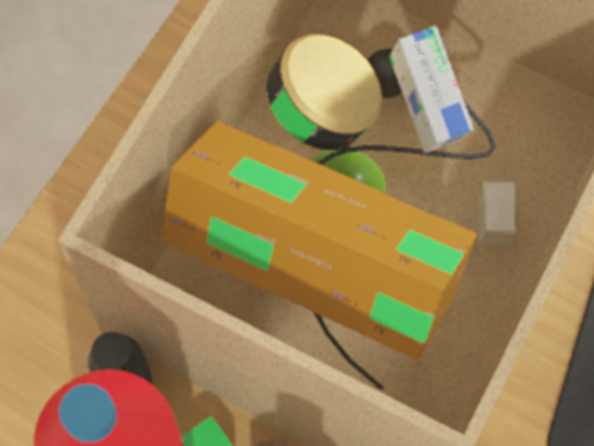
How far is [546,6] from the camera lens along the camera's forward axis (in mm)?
1022

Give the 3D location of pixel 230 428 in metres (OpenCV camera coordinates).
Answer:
(-0.053, 0.166, 0.990)

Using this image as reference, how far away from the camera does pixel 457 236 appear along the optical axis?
2.816 ft

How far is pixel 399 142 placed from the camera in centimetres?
108.3

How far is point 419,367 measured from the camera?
100.8 centimetres

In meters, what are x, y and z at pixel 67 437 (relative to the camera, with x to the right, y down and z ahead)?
(-0.131, 0.123, 0.701)

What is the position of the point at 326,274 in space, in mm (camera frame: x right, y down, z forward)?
(21, 36, 850)

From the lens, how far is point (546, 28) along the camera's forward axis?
1.047 meters

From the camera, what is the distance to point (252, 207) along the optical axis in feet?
2.777

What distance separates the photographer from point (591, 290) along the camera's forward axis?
1030mm

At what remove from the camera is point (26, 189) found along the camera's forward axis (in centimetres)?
203.8

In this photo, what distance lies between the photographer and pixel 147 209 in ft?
3.089
